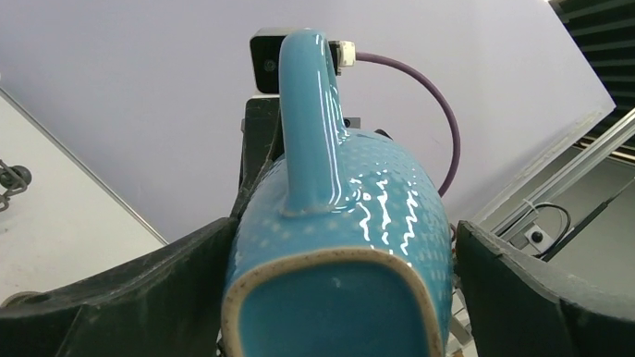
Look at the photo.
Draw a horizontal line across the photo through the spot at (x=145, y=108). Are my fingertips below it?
yes

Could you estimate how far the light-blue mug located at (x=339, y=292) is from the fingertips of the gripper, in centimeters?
6.2 centimeters

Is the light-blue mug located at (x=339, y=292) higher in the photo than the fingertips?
no

